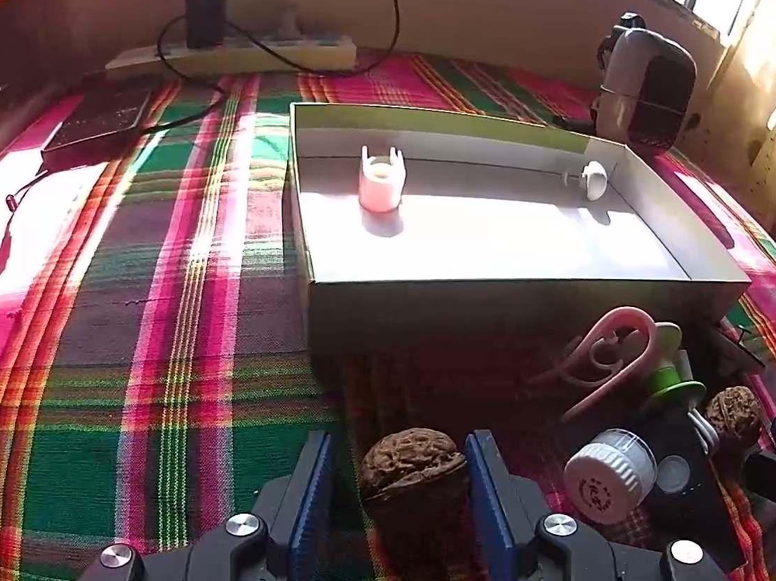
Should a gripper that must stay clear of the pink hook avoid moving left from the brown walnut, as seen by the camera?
No
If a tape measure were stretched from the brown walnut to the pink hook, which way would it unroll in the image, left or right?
Right
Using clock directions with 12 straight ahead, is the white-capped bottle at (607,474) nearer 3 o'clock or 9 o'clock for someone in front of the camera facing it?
9 o'clock
